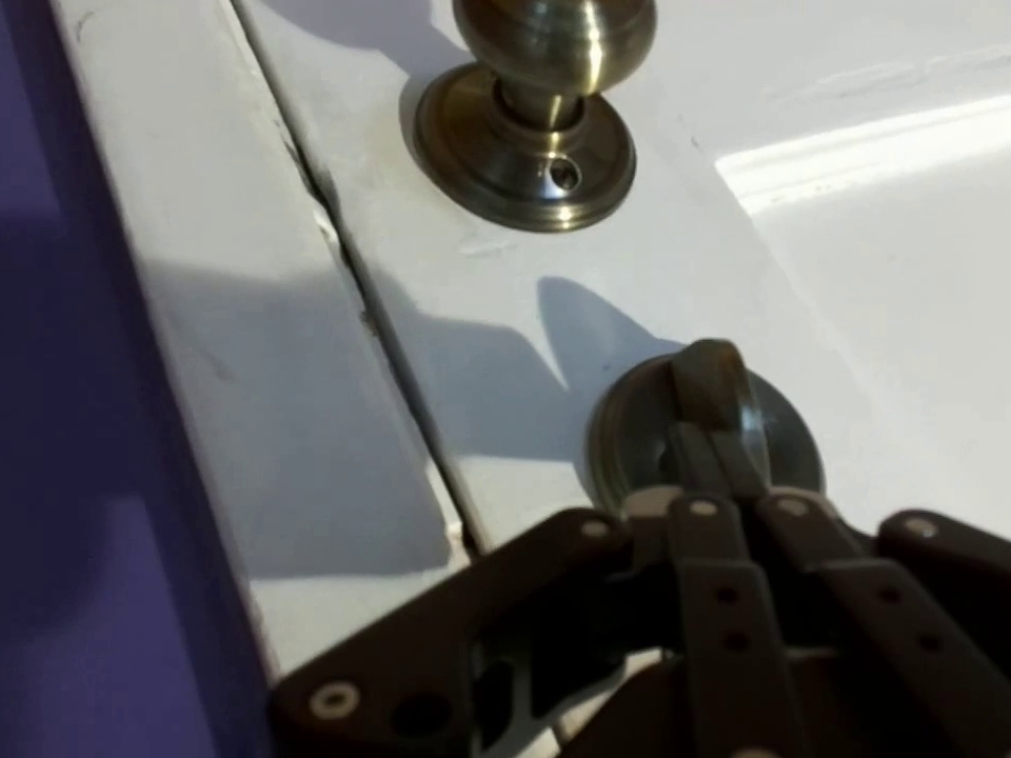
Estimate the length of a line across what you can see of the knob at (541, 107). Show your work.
Real span ~ 6.1 cm
Opposite edges: (426, 91), (622, 119)
Span in the image = sqrt((622 - 426)**2 + (119 - 91)**2) = 198 px
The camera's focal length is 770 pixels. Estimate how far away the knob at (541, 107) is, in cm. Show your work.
Distance = focal length * real span / span in the image = 770 * 6.1 / 198 = 23.7 cm
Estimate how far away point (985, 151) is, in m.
0.33
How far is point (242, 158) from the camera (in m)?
0.20
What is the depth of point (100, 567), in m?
0.16
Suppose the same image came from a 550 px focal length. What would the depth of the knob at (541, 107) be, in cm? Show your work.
Distance = focal length * real span / span in the image = 550 * 6.1 / 198 = 16.9 cm
